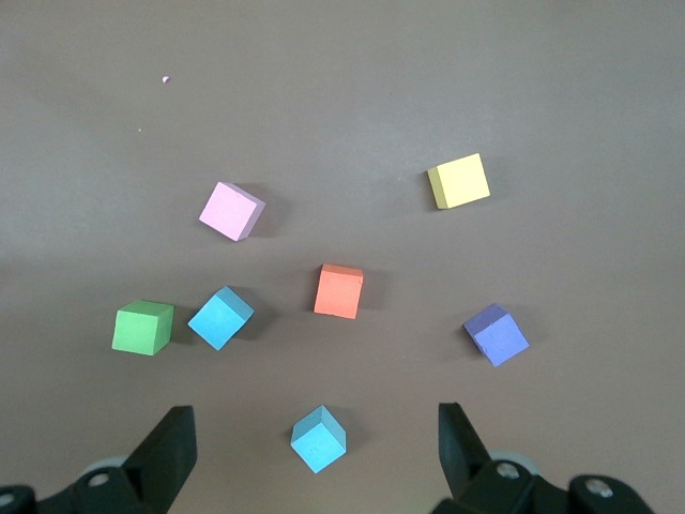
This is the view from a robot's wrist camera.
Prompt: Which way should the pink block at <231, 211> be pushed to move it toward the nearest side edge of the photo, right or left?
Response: left

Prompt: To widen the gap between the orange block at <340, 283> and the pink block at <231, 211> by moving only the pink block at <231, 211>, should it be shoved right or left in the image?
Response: left

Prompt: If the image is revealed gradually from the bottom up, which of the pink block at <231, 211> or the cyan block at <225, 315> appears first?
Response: the cyan block

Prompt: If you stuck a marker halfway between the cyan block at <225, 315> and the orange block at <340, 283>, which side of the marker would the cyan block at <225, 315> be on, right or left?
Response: left

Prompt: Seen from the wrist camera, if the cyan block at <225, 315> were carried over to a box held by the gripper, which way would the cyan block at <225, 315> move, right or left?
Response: right

